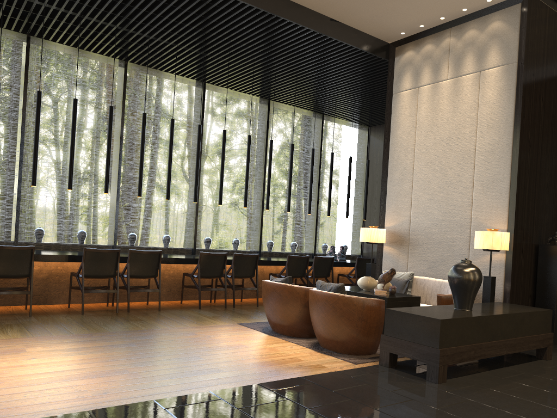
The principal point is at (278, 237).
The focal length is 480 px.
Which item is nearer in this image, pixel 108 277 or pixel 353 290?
pixel 353 290

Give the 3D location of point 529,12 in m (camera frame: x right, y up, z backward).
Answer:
(2.99, 2.68, -5.73)

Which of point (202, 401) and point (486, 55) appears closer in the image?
point (202, 401)

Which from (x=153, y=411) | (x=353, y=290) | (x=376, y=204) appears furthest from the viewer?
(x=376, y=204)

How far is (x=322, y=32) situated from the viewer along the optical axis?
660 centimetres

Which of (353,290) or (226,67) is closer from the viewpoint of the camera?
(353,290)

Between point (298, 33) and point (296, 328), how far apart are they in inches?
163

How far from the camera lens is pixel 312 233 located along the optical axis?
35.8 feet

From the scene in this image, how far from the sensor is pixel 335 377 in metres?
3.87

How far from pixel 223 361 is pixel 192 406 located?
45.7 inches

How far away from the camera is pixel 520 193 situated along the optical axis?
18.9 ft

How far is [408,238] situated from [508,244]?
1.62m

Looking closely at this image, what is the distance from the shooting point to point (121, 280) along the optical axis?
279 inches

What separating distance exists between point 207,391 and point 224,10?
488 cm

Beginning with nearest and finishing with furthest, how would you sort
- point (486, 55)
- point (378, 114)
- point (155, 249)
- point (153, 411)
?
point (153, 411)
point (486, 55)
point (155, 249)
point (378, 114)

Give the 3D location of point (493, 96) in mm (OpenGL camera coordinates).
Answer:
(2689, 1767, -6018)

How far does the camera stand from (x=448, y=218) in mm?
6449

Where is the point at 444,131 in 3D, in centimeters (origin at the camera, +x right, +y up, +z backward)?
(226, 145, -657)

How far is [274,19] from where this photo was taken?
6.34 metres

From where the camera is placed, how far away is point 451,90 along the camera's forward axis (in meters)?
6.51

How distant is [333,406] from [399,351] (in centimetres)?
121

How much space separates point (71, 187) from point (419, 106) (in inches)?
198

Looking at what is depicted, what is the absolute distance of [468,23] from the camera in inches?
250
